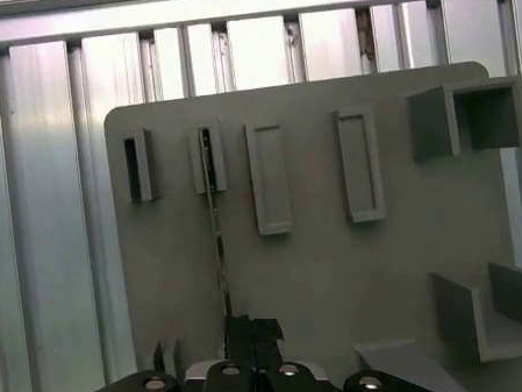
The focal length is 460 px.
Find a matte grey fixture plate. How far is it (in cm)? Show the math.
Location: (343, 284)
Edge pixels: (128, 293), (511, 243)
Size in the image = sqrt((511 - 128)**2 + (293 - 243)**2) = 386 px
Physical size ~ 20.6 cm
Depth = focal length * physical size / size in the image = 460 * 20.6 / 386 = 24.5 cm
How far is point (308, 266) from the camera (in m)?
0.24
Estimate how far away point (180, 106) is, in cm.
24.3
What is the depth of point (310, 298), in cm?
24.3
